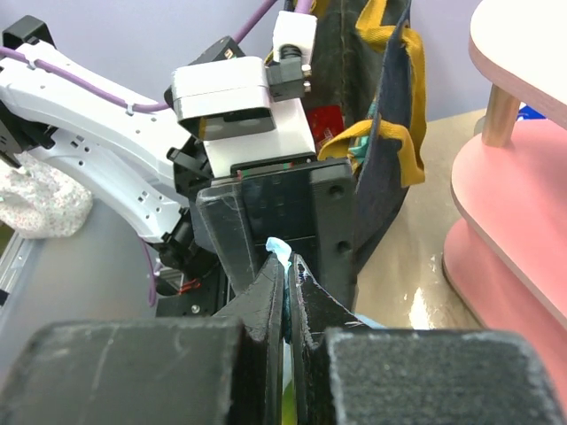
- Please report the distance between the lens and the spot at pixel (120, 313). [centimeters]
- Roughly 63.3 centimeters
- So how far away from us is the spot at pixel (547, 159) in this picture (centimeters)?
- Roughly 36.5 centimeters
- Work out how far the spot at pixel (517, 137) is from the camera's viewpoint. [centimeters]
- Roughly 39.3 centimeters
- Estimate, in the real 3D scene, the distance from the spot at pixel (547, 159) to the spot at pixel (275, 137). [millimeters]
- Roughly 332 millimeters
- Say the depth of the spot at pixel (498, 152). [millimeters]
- Roughly 388 millimeters
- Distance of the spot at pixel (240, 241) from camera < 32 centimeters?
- Yep
